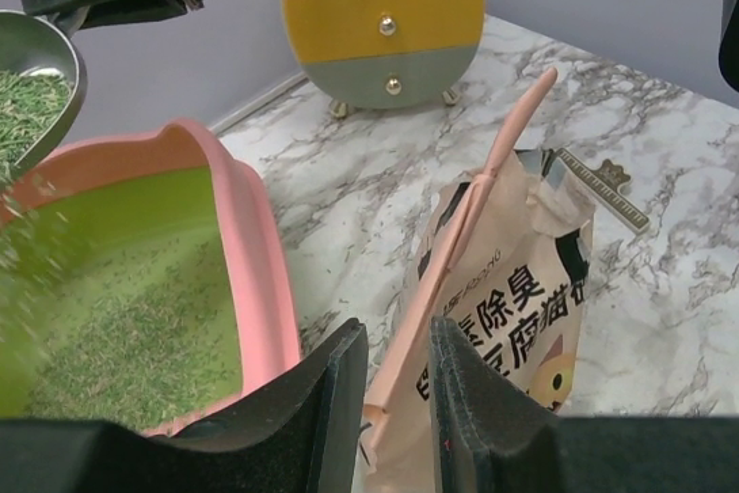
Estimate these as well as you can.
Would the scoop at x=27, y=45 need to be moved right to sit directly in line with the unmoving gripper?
Yep.
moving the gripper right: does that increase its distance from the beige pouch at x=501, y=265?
Nope.
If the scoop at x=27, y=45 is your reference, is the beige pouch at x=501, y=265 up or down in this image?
down
